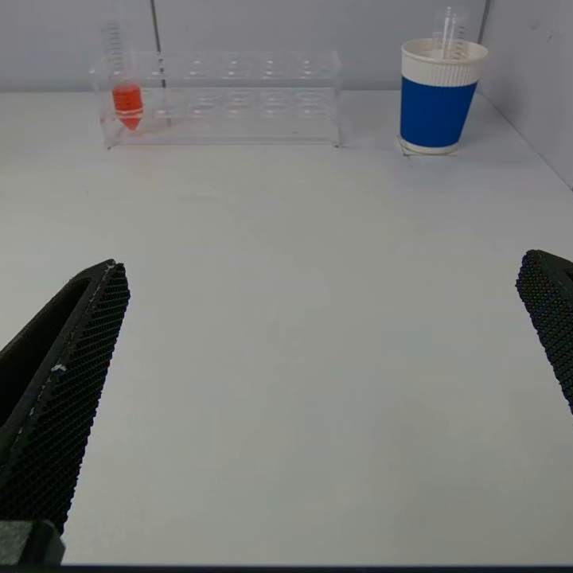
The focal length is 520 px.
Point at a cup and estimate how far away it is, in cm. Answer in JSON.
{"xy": [440, 78], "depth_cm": 45.0}
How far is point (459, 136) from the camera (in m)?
0.502
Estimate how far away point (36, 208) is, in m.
0.428
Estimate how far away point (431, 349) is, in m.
0.300
